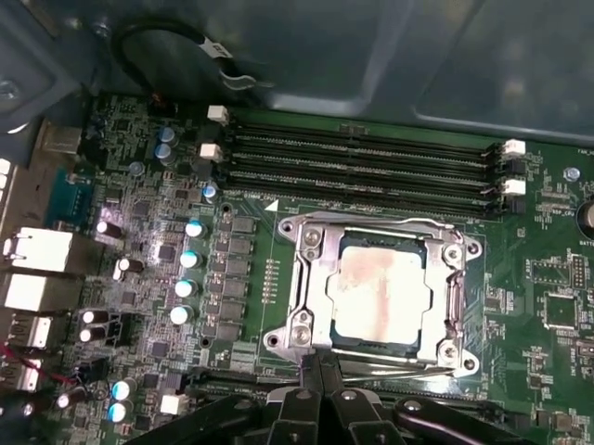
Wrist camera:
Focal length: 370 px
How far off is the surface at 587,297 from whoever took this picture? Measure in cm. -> 18.3 cm
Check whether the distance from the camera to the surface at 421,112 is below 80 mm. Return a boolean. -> false
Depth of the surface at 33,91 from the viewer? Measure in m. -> 0.134 m
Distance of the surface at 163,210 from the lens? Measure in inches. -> 7.4 in
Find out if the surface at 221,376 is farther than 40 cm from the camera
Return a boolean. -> false
